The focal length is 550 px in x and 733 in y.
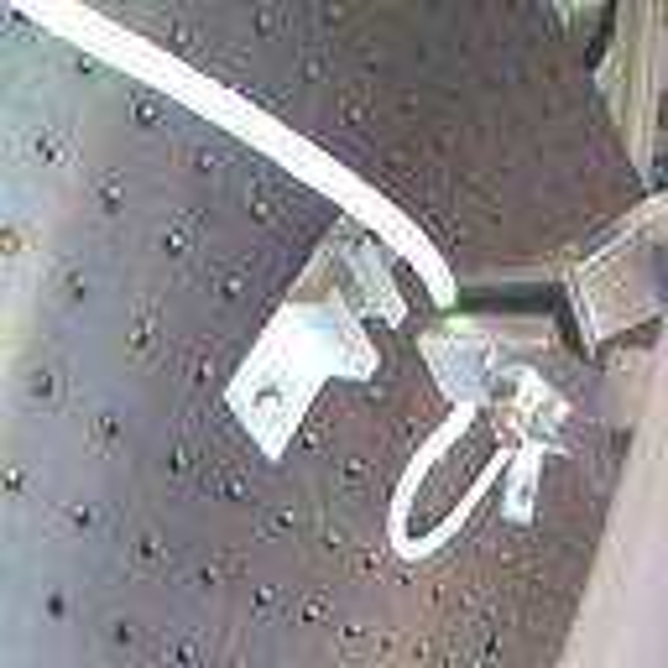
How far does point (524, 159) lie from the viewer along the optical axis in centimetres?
29.9

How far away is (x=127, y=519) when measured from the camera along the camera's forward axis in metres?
0.171

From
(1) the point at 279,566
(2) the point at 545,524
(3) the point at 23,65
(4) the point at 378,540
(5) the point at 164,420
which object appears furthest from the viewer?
(2) the point at 545,524

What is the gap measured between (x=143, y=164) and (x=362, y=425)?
11.9 centimetres

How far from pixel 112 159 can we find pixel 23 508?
0.291 feet

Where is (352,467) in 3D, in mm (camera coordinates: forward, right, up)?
(231, 10, -43)

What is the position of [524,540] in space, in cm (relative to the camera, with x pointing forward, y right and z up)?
(30.5, 11.7, -9.3)

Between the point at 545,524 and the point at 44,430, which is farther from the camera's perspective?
the point at 545,524

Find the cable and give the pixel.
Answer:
(247,117)

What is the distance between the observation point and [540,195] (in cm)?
30.9

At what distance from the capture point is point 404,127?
0.241 m

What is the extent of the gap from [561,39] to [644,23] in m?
0.267

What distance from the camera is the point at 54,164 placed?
0.509 feet

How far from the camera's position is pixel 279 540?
207 mm

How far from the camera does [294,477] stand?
21.0 cm

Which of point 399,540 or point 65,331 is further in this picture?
point 399,540

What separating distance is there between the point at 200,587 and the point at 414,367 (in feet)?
0.391

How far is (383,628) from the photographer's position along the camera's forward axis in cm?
24.0
